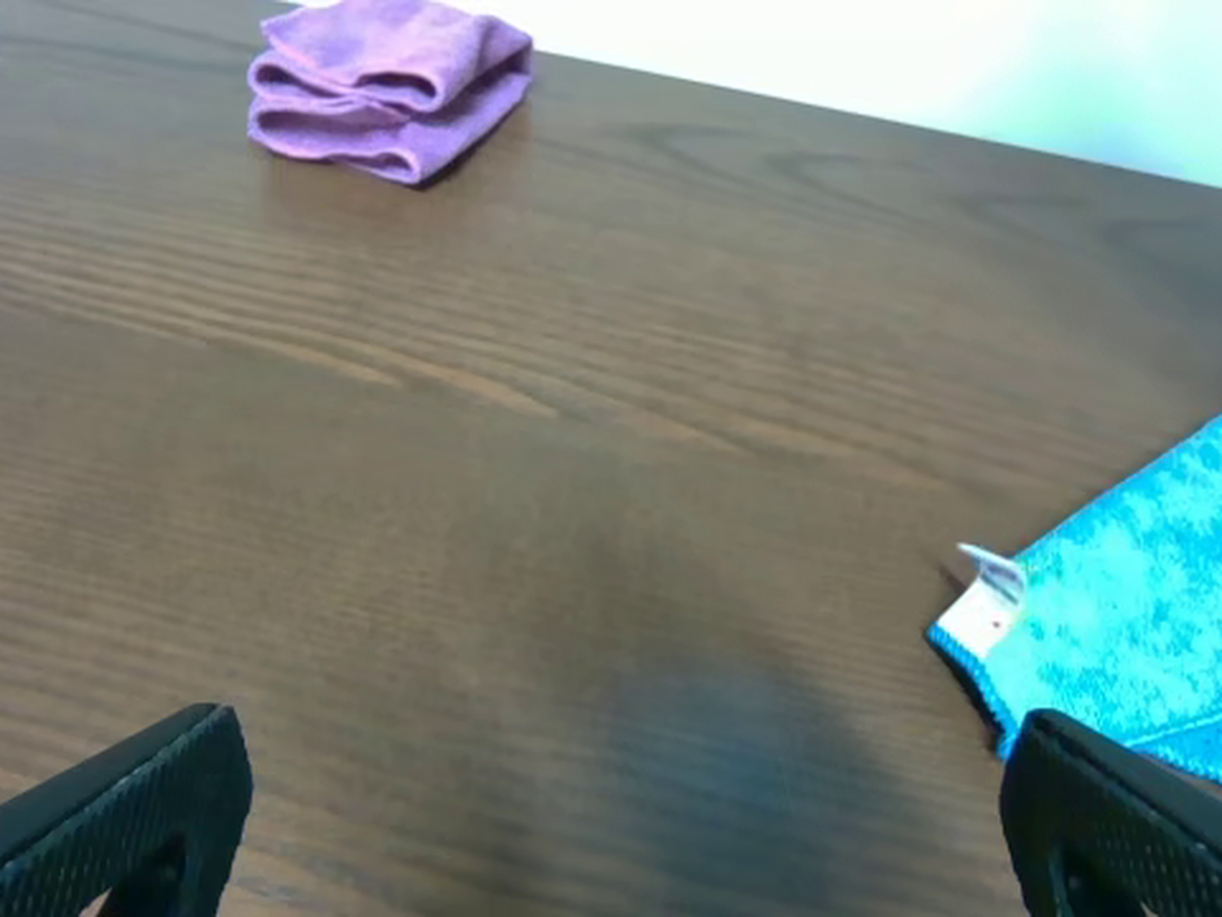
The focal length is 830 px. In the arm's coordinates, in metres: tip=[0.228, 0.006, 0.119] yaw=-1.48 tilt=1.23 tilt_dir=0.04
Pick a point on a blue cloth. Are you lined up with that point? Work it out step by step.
Blue cloth: at (1220, 632)
Spot straight below the gripper: below the picture
Offset right in the picture ≈ 0.233 m
Offset up in the picture ≈ 0.118 m
Picture right, in the arm's axes = (cos(yaw), sin(yaw)) = (cos(-1.48), sin(-1.48)) = (0.091, -0.996)
Picture up, in the arm's axes = (-sin(yaw), cos(yaw)) = (0.996, 0.091)
Move = offset right × picture right + offset up × picture up = 0.233 × (0.091, -0.996) + 0.118 × (0.996, 0.091) = (0.139, -0.221) m
New position = tip + move = (0.228, 0.006) + (0.139, -0.221) = (0.367, -0.215) m
Distance to move = √(0.139² + (-0.221)²) = 0.261 m
Lined up (within 0.02 m)? 0.261 ≥ 0.02, so no
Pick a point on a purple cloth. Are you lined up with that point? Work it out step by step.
Purple cloth: at (390, 77)
Spot straight below the gripper: below the picture
Offset right in the picture ≈ -0.104 m
Offset up in the picture ≈ 0.372 m
Picture right, in the arm's axes = (cos(yaw), sin(yaw)) = (cos(-1.48), sin(-1.48)) = (0.091, -0.996)
Picture up, in the arm's axes = (-sin(yaw), cos(yaw)) = (0.996, 0.091)
Move = offset right × picture right + offset up × picture up = -0.104 × (0.091, -0.996) + 0.372 × (0.996, 0.091) = (0.361, 0.137) m
New position = tip + move = (0.228, 0.006) + (0.361, 0.137) = (0.589, 0.143) m
Distance to move = √(0.361² + 0.137²) = 0.386 m
Lined up (within 0.02 m)? 0.386 ≥ 0.02, so no
